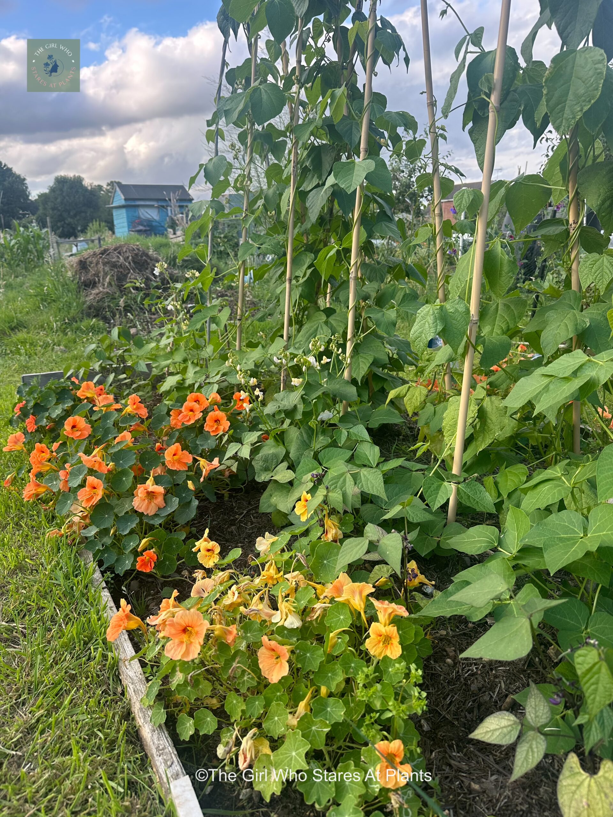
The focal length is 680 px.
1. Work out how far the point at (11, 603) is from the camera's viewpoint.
3.45 m
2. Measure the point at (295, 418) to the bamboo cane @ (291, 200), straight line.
1.15 m
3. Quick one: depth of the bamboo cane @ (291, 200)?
3.59 m
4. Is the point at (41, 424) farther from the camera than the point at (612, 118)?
yes
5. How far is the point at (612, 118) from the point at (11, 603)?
3.79 m
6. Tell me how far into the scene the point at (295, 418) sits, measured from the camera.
3.50 m
